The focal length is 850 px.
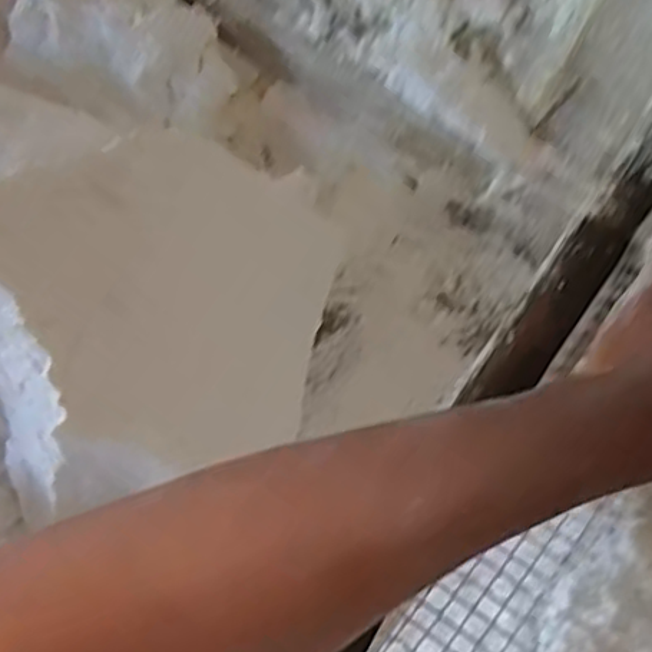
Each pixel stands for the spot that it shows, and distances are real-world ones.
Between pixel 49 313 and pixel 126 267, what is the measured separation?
0.199 feet

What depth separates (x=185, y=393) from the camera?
61.4cm

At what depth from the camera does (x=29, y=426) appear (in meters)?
0.60

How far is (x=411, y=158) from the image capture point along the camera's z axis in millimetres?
742

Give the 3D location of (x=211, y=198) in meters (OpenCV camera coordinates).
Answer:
(-0.087, -0.098, 0.666)

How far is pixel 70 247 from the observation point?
1.896 ft

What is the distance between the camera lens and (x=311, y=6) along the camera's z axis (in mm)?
781

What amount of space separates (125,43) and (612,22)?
42.5 centimetres

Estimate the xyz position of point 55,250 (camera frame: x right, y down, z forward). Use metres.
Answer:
(-0.176, -0.050, 0.575)

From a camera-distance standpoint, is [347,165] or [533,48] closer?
[533,48]

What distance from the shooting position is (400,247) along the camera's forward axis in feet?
2.48

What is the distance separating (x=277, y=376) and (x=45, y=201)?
0.668 ft

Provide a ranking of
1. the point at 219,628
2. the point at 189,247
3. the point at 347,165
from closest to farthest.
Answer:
1. the point at 219,628
2. the point at 189,247
3. the point at 347,165

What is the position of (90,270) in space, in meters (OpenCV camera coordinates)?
(-0.154, -0.037, 0.578)

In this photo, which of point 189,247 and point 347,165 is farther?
point 347,165

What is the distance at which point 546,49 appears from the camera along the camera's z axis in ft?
2.19

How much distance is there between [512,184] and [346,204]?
0.15 m

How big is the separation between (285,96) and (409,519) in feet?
1.96

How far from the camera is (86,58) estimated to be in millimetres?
798

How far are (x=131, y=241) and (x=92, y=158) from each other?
2.72 inches

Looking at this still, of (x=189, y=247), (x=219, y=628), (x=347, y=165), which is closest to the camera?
(x=219, y=628)

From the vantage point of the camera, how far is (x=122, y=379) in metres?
0.59
